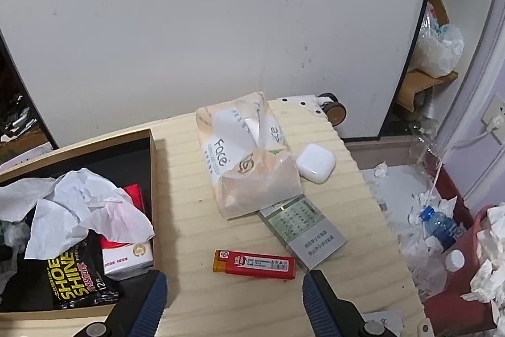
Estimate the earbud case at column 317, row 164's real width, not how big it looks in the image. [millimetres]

~46 millimetres

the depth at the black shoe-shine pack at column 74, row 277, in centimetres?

~21.7 centimetres

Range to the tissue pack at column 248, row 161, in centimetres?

~24.7 centimetres

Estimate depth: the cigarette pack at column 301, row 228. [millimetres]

~263 millimetres

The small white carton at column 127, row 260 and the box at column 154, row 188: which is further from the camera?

the box

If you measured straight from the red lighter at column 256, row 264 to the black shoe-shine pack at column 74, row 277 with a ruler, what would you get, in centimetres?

~17.1 centimetres

